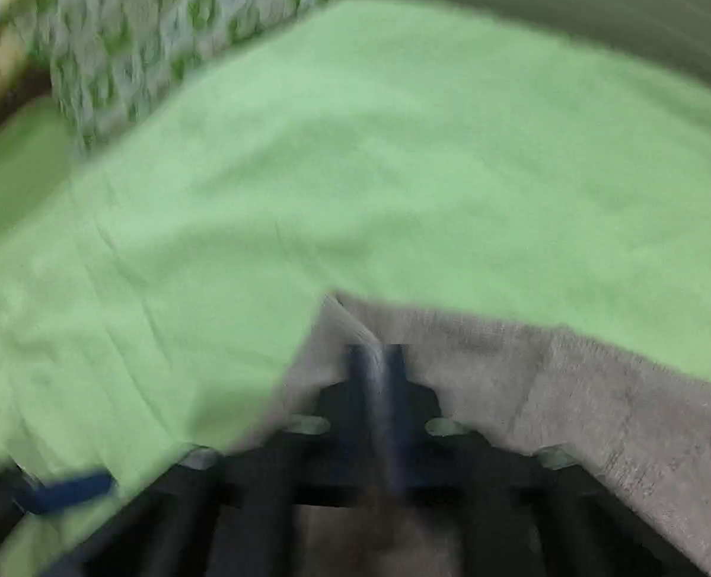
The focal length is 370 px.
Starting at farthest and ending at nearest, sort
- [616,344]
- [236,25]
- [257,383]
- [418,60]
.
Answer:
[236,25] → [418,60] → [257,383] → [616,344]

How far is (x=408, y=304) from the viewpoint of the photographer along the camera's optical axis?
0.394 feet

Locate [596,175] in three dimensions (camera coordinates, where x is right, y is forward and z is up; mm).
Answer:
(96, 117, 44)

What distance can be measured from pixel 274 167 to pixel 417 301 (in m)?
0.103

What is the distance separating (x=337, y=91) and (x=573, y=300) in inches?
6.46

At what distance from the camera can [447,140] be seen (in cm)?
14.6

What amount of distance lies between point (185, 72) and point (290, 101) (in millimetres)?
179

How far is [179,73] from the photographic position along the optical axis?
0.280 meters

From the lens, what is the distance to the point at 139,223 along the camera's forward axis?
19.0 centimetres

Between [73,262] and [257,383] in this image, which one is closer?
[257,383]

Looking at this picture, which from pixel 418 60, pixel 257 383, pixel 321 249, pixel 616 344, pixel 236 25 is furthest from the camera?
pixel 236 25

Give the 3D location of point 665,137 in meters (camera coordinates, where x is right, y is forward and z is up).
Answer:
(0.137, 0.108, 0.065)

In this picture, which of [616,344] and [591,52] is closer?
[616,344]

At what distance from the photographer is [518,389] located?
9.6 centimetres

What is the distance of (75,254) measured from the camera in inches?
7.84

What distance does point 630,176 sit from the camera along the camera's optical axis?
0.112 metres

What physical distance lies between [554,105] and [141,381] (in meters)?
0.220

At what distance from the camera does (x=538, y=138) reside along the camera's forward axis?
0.433 ft

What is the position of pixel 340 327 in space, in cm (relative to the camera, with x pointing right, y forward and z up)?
(-0.5, 12.0, -1.3)

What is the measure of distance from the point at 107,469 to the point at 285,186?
0.155 metres

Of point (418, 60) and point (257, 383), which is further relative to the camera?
point (418, 60)

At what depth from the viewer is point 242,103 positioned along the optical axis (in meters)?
0.215

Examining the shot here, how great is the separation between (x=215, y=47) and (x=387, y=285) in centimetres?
30.7
